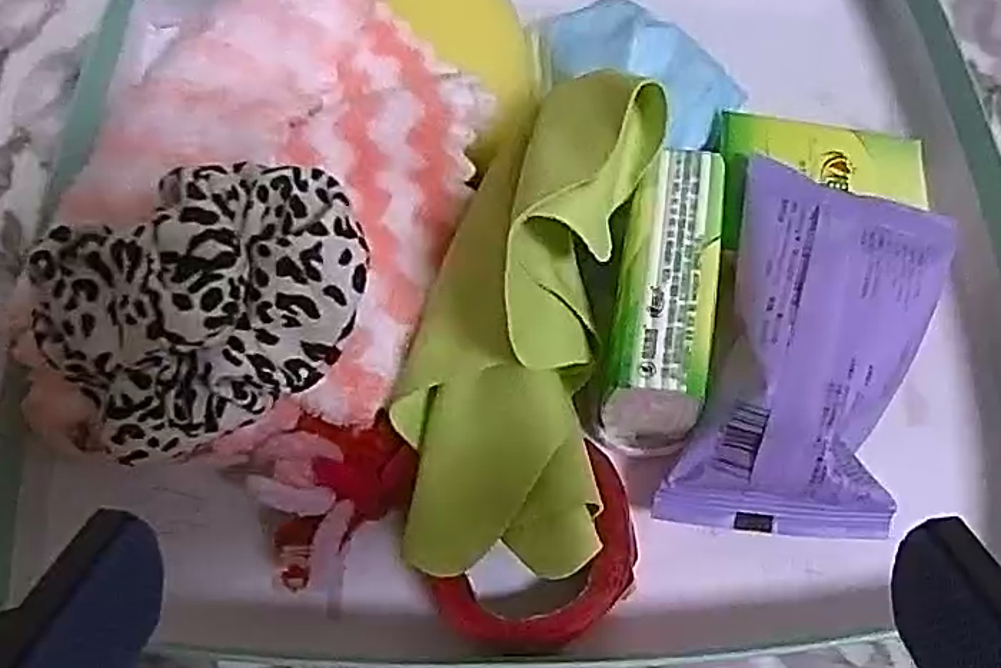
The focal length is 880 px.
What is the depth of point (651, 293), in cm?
19.8
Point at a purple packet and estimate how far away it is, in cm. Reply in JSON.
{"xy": [841, 281], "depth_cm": 21.1}
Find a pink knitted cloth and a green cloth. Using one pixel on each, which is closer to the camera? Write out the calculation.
Pink knitted cloth: at (301, 69), depth: about 22.8 cm
Green cloth: at (506, 339), depth: about 20.3 cm
Depths: 20.3 < 22.8
Answer: green cloth
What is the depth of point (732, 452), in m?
0.203
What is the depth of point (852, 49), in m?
0.293
